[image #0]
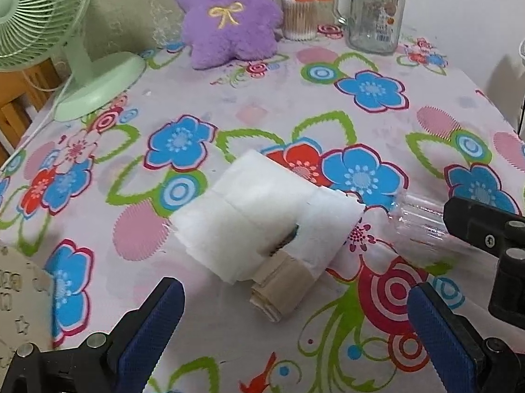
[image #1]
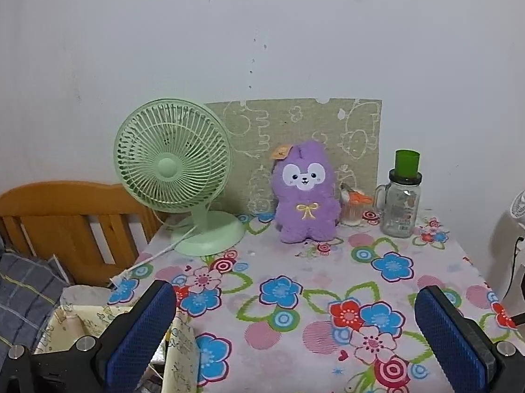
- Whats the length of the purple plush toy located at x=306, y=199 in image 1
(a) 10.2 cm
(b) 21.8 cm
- (b) 21.8 cm
